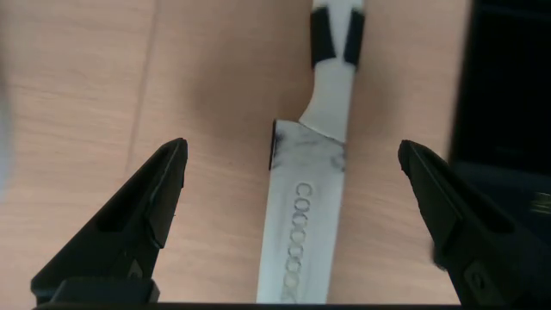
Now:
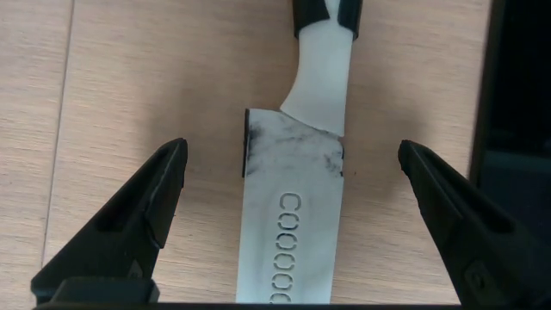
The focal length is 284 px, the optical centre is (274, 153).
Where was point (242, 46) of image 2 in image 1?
[271, 73]
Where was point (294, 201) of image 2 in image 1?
[307, 189]
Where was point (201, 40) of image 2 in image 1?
[241, 68]
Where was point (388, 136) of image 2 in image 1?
[380, 144]
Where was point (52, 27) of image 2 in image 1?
[136, 57]
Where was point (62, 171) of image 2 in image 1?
[135, 161]
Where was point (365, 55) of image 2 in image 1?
[364, 82]
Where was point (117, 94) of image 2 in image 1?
[178, 105]
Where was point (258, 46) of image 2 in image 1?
[284, 73]
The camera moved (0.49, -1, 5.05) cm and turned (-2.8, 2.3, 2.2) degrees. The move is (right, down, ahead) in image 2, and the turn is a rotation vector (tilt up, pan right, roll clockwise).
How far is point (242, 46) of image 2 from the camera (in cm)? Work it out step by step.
In image 1: (271, 73)
Lens distortion: small
Without the rotation = (271, 73) rotated by (2.8, -2.3, -2.2) degrees = (256, 58)
Parallax in x = 256 - 242 = 14 px
Pixels from centre = 256 - 274 = -18 px
Depth = (focal length * move right - pixels from centre * move ahead) / parallax = (284 * 0.49 - (-18) * 5.05) / 14 = (139.16 - (-90.9)) / 14 = 230.06 / 14 = 16.4 cm
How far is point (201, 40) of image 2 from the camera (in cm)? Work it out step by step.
In image 1: (241, 68)
Lens distortion: small
Without the rotation = (241, 68) rotated by (2.8, -2.3, -2.2) degrees = (225, 54)
Parallax in x = 225 - 201 = 24 px
Pixels from centre = 225 - 274 = -49 px
Depth = (focal length * move right - pixels from centre * move ahead) / parallax = (284 * 0.49 - (-49) * 5.05) / 24 = (139.16 - (-247.45)) / 24 = 386.61 / 24 = 16.1 cm
